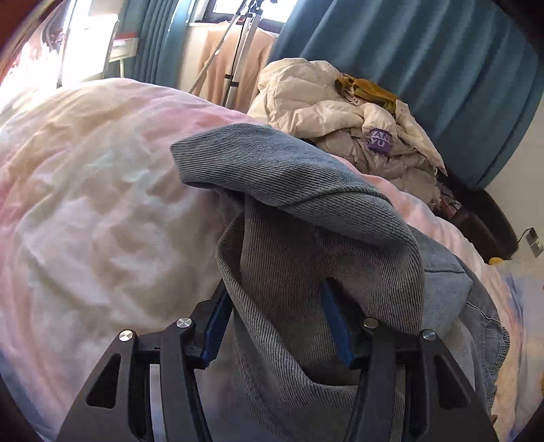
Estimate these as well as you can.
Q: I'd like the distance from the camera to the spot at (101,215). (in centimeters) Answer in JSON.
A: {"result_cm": 11.4}
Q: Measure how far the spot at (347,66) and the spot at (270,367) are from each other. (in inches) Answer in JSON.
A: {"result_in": 49.1}
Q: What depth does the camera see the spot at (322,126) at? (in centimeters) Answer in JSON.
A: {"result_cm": 62.1}
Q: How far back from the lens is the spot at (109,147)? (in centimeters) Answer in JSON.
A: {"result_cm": 14.3}
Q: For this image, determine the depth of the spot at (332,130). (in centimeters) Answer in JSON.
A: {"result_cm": 62.9}
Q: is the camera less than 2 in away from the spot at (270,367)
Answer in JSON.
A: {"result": false}
